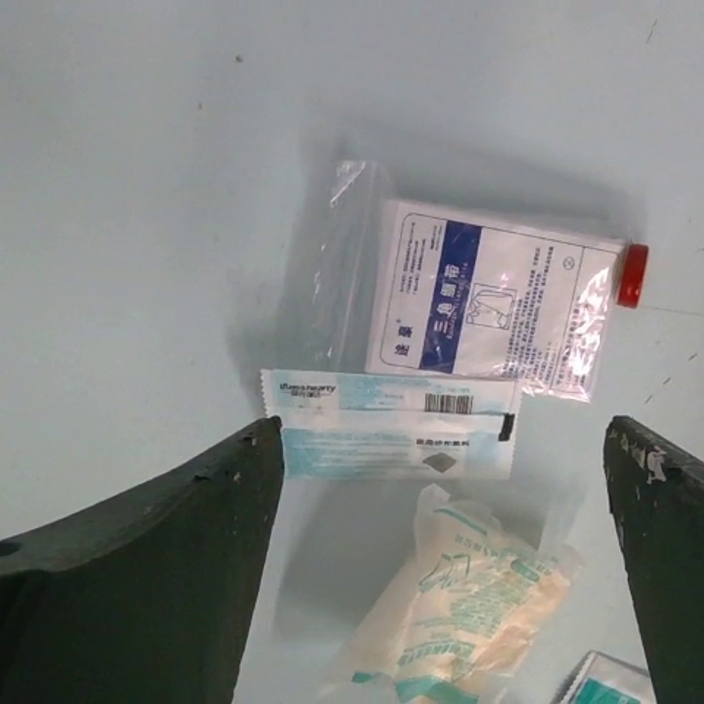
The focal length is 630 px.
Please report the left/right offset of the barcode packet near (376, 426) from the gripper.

Looks like 2.8 centimeters to the left.

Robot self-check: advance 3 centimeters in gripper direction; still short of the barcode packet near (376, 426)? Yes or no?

Yes

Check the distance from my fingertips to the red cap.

That's about 14.0 centimeters.

